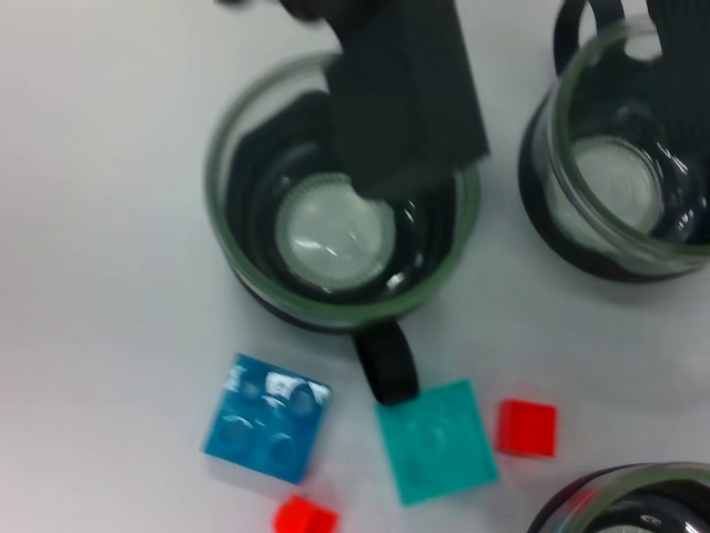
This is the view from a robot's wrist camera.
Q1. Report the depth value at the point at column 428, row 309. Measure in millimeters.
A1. 224 millimeters from the camera.

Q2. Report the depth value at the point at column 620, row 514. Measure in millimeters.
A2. 196 millimeters from the camera.

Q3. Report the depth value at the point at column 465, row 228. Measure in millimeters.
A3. 175 millimeters from the camera.

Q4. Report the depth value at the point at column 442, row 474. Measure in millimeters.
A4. 204 millimeters from the camera.

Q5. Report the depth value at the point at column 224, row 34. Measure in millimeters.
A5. 237 millimeters from the camera.

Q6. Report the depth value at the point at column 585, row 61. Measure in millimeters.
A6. 193 millimeters from the camera.

